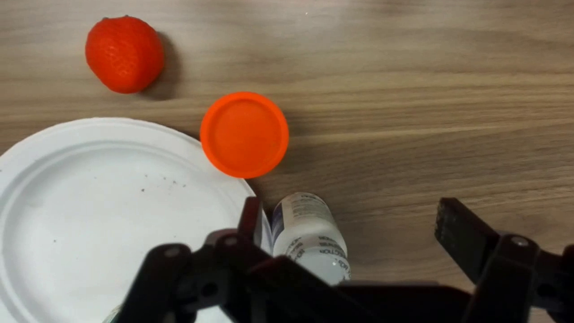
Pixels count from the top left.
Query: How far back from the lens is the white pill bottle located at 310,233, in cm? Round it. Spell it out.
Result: Nineteen centimetres.
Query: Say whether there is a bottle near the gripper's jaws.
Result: Yes, there is.
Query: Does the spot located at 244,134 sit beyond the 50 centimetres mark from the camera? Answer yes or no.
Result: No.
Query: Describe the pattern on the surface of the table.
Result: It has a brown wood-grain pattern with streaks running across it.
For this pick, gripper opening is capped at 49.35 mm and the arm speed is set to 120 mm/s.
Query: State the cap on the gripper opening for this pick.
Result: The gripper opening is capped at 49.35 mm.
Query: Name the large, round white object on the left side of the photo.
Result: It is a white plate.
